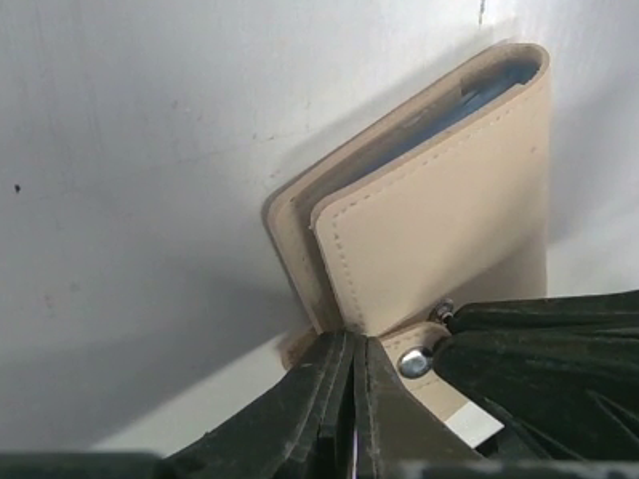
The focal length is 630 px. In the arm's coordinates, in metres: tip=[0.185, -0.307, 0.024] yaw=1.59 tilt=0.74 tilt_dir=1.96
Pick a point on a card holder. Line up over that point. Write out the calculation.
Card holder: pixel (420, 215)
Going straight down, the gripper lands at: (330, 322)
Gap right in the picture ≈ 0.020 m
Gap up in the picture ≈ 0.029 m
Picture right, in the arm's axes = (cos(yaw), sin(yaw)) = (cos(1.59), sin(1.59)) = (-0.019, 1.000)
Picture up, in the arm's axes = (-sin(yaw), cos(yaw)) = (-1.000, -0.019)
Move = gap right · picture right + gap up · picture up = 0.020 · (-0.019, 1.000) + 0.029 · (-1.000, -0.019) = (-0.029, 0.019) m
New position = tip + move = (0.185, -0.307) + (-0.029, 0.019) = (0.156, -0.288) m
Distance to move = √((-0.029)² + 0.019²) = 0.035 m
Lined up before the move (within 0.02 m)? 0.035 ≥ 0.02, so no
